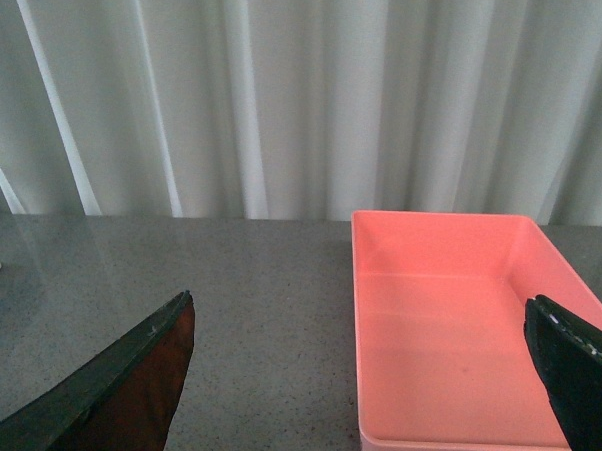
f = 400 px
Q1. Along the approach direction, how far is the salmon-pink rectangular bin at pixel x=450, y=381 past the fingertips?
A1. 209 mm

Q2. need to line up on the salmon-pink rectangular bin at pixel x=450, y=381, how much each way
A2. 134 mm to the right, 305 mm down

